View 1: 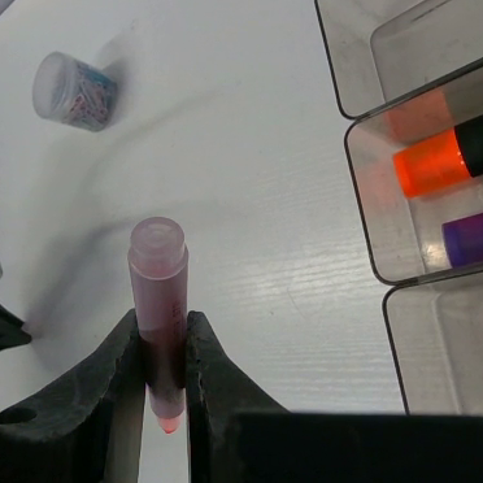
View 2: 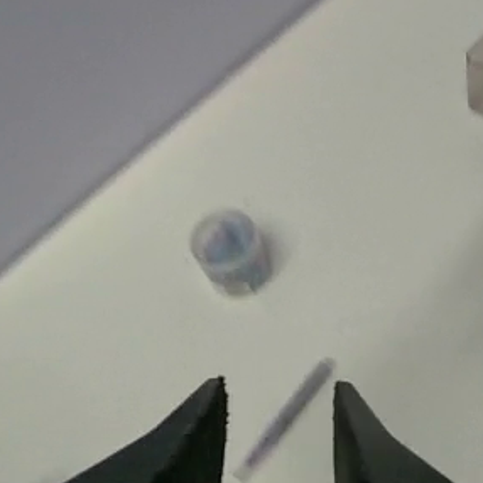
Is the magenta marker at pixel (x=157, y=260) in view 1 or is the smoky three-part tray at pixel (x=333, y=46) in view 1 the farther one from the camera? the smoky three-part tray
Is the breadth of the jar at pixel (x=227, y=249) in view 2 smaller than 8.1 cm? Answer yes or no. yes
